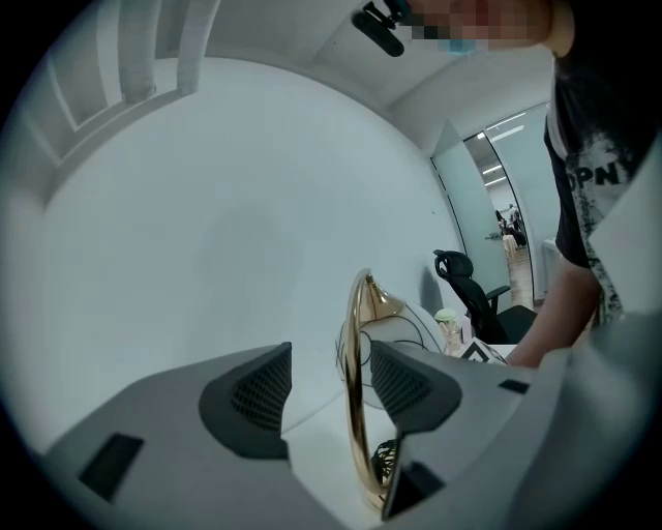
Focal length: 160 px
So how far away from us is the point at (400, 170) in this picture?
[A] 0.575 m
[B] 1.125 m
[B]
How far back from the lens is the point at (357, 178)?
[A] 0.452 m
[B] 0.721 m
[B]
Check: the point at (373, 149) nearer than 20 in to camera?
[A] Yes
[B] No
[B]
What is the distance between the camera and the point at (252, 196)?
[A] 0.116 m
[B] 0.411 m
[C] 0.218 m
[B]
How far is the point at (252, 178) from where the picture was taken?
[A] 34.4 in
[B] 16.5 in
[B]
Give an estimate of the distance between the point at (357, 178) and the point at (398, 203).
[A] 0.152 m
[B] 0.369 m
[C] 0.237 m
[B]
